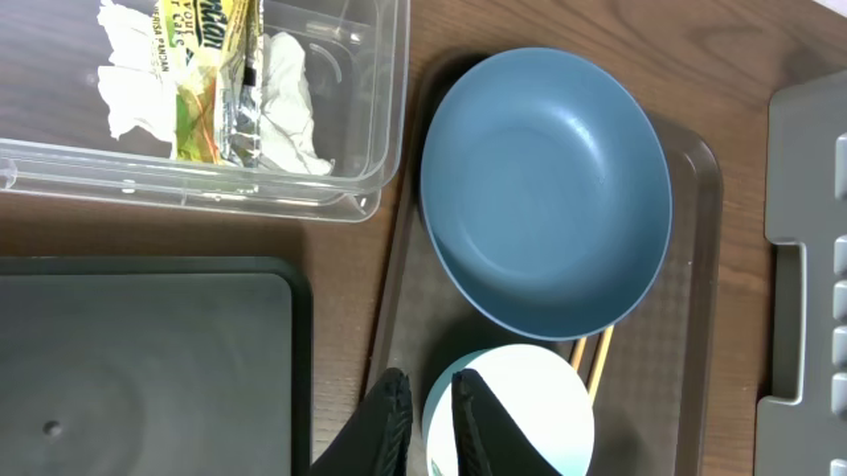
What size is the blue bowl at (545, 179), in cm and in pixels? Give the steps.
True size ≈ 20.1 cm
Edge pixels: (546, 49), (546, 339)
Apparent size = 339 - 49 = 290 px
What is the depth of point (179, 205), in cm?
25.9
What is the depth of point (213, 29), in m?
0.220
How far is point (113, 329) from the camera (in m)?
0.243
